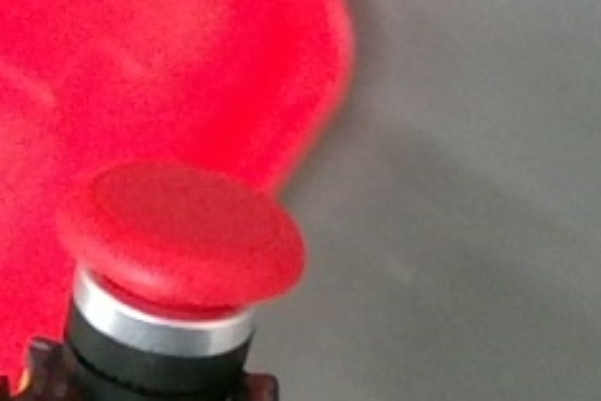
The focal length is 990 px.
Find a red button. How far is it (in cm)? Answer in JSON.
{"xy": [188, 242], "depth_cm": 14.2}
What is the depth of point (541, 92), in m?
0.284
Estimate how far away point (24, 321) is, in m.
0.368
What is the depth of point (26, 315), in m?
0.366
